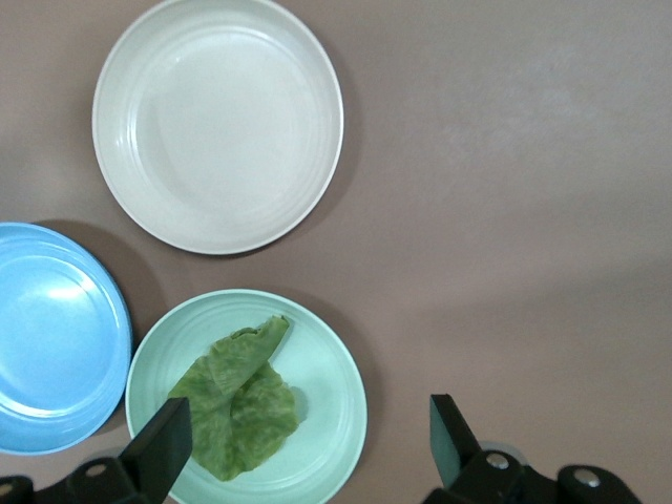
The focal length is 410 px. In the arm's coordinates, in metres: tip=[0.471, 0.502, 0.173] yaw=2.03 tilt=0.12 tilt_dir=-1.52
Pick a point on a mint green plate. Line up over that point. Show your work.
Mint green plate: at (313, 464)
Where the gripper would land: (347, 312)
Gap right in the image ≈ -0.030 m
Gap up in the image ≈ -0.128 m
Image right, in the arm's axes = (cos(yaw), sin(yaw)) = (cos(2.03), sin(2.03)) = (-0.443, 0.896)
Image up, in the arm's axes = (-sin(yaw), cos(yaw)) = (-0.896, -0.443)
Move = gap right * image right + gap up * image up = -0.030 * (-0.443, 0.896) + (-0.128) * (-0.896, -0.443) = (0.128, 0.030) m
Target = tip + move = (0.471, 0.502) + (0.128, 0.030) = (0.599, 0.532) m
Length of the move = sqrt(0.128^2 + 0.030^2) = 0.131 m
Lined up before the move (within 0.02 m)? 0.131 >= 0.02, so no
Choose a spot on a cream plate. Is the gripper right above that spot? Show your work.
Cream plate: at (217, 102)
Where the gripper would land: (347, 312)
Gap right in the image ≈ -0.101 m
Gap up in the image ≈ 0.170 m
Image right, in the arm's axes = (cos(yaw), sin(yaw)) = (cos(2.03), sin(2.03)) = (-0.443, 0.896)
Image up, in the arm's axes = (-sin(yaw), cos(yaw)) = (-0.896, -0.443)
Move = gap right * image right + gap up * image up = -0.101 * (-0.443, 0.896) + 0.170 * (-0.896, -0.443) = (-0.108, -0.166) m
Target = tip + move = (0.471, 0.502) + (-0.108, -0.166) = (0.363, 0.336) m
Length of the move = sqrt((-0.108)^2 + (-0.166)^2) = 0.198 m
Lined up (within 0.02 m)? 0.198 >= 0.02, so no
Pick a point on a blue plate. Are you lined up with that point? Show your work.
Blue plate: at (64, 314)
Where the gripper would land: (347, 312)
Gap right in the image ≈ -0.246 m
Gap up in the image ≈ -0.002 m
Image right, in the arm's axes = (cos(yaw), sin(yaw)) = (cos(2.03), sin(2.03)) = (-0.443, 0.896)
Image up, in the arm's axes = (-sin(yaw), cos(yaw)) = (-0.896, -0.443)
Move = gap right * image right + gap up * image up = -0.246 * (-0.443, 0.896) + (-0.002) * (-0.896, -0.443) = (0.111, -0.220) m
Target = tip + move = (0.471, 0.502) + (0.111, -0.220) = (0.582, 0.282) m
Length of the move = sqrt(0.111^2 + (-0.220)^2) = 0.246 m
Lined up (within 0.02 m)? 0.246 >= 0.02, so no
